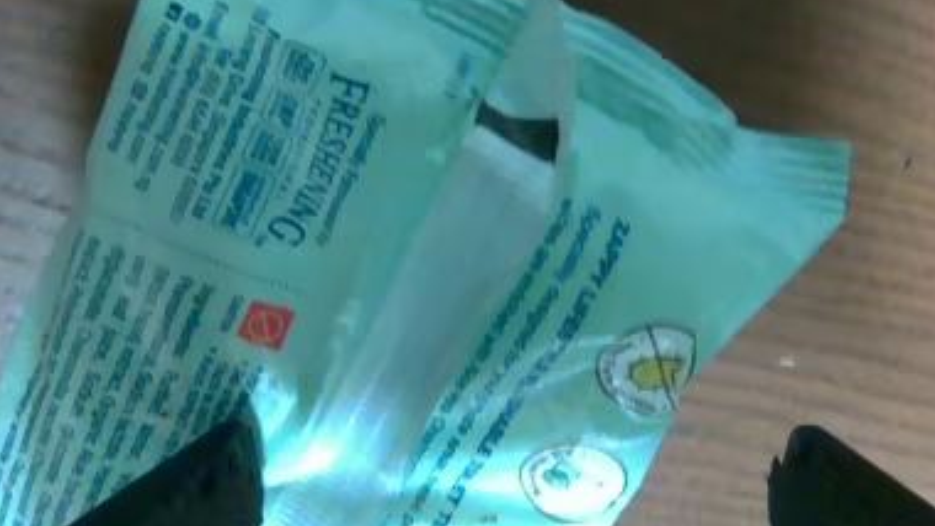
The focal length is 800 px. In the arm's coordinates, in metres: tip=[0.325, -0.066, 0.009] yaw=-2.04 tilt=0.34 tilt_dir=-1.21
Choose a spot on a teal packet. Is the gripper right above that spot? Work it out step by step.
Teal packet: pixel (436, 227)
Going straight down, the gripper lands at: (503, 470)
Gap right in the image ≈ -0.008 m
Gap up in the image ≈ 0.031 m
Image right, in the arm's axes = (cos(yaw), sin(yaw)) = (cos(-2.04), sin(-2.04)) = (-0.452, -0.892)
Image up, in the arm's axes = (-sin(yaw), cos(yaw)) = (0.892, -0.452)
Move = gap right · image right + gap up · image up = -0.008 · (-0.452, -0.892) + 0.031 · (0.892, -0.452) = (0.031, -0.007) m
Goal = tip + move = (0.325, -0.066) + (0.031, -0.007) = (0.356, -0.073) m
Distance to move = √(0.031² + (-0.007)²) = 0.032 m
Lined up (within 0.02 m)? 0.032 ≥ 0.02, so no
